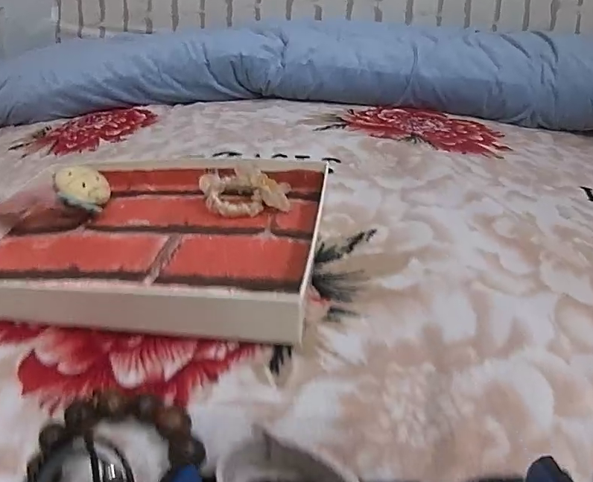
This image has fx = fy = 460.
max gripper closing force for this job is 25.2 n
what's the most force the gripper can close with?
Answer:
25.2 n
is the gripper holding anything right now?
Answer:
doesn't look like it
At what distance from the camera does the floral fleece blanket near (509,308) appear?
Answer:
Around 28.9cm
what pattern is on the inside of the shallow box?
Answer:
red bricks
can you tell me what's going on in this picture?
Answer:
a shallow box with a small yellow speckled object and a pale hair-tie-like ring in it sits on a flowery bedspread, with a rolled-up blue cover behind it and a dark beaded bracelet in front.
